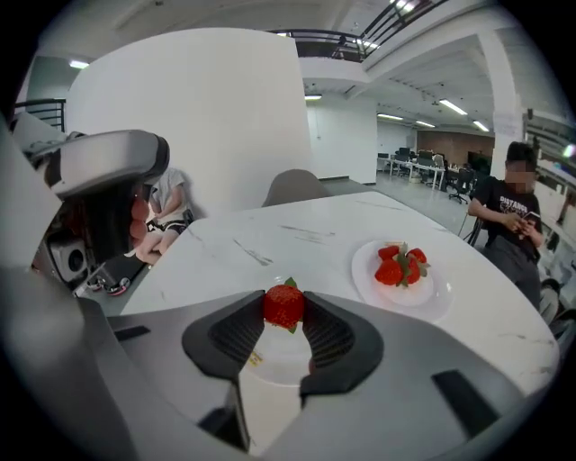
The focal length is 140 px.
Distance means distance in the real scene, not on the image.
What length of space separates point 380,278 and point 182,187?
4.938 ft

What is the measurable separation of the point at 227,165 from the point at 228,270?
1.182 meters

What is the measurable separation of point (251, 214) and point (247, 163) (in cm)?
92.4

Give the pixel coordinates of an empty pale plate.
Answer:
(271,357)

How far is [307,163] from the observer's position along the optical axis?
3.847 feet

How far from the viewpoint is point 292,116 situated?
964mm

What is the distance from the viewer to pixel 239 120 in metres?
0.934

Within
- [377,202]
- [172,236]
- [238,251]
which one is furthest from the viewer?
[172,236]

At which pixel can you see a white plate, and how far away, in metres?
(367,270), 0.171 metres

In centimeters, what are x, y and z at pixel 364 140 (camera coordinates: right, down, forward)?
(228.6, -263.4, 331.8)

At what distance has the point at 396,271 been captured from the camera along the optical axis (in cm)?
13.0

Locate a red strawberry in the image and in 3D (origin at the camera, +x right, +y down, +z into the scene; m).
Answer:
[284, 305], at (-0.002, 0.054, 0.087)

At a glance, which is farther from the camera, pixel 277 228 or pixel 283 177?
pixel 283 177

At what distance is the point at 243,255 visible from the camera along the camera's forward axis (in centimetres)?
25.1

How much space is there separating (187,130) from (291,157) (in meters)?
0.989

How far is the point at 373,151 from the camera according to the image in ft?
11.445

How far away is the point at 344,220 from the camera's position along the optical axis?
31.2 centimetres

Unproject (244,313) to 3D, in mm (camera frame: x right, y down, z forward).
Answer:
(-26, 53, 73)

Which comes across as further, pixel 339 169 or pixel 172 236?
pixel 339 169

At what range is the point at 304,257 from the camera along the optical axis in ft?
0.734
